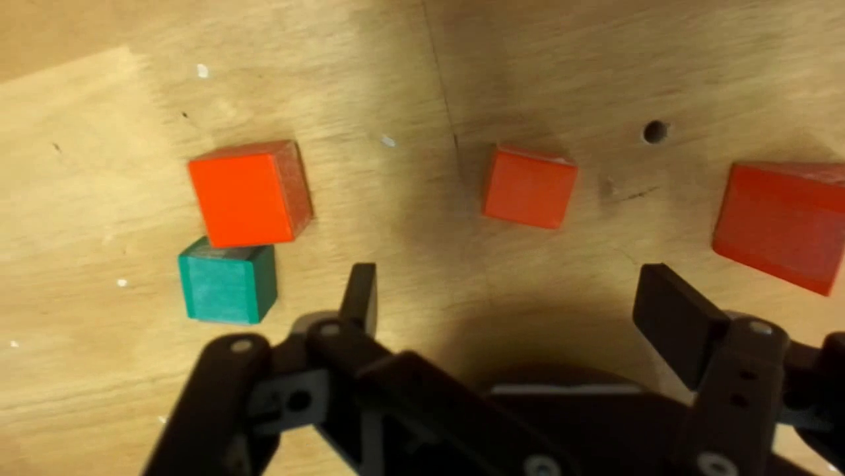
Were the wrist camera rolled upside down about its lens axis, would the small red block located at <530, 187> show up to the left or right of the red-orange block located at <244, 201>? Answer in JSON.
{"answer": "left"}
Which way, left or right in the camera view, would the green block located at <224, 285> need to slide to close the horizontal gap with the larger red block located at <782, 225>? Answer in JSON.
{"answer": "right"}
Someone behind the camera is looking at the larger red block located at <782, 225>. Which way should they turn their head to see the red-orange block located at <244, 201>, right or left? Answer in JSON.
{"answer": "left"}
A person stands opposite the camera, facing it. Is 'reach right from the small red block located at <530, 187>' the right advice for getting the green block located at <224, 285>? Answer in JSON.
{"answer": "yes"}
